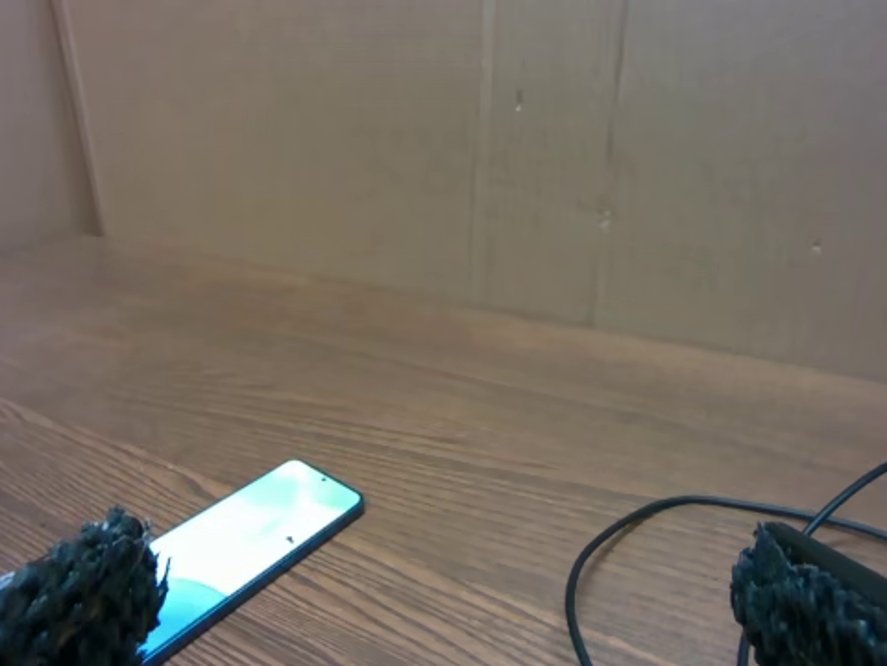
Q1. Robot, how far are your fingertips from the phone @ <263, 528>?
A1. 12in

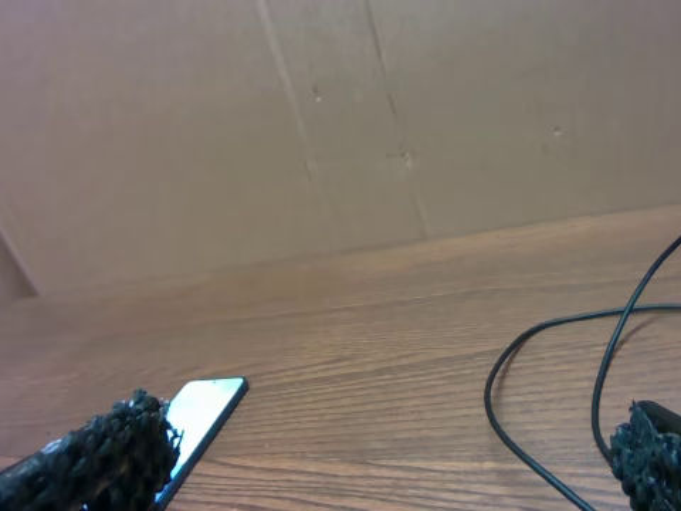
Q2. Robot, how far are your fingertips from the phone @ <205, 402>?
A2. 16in

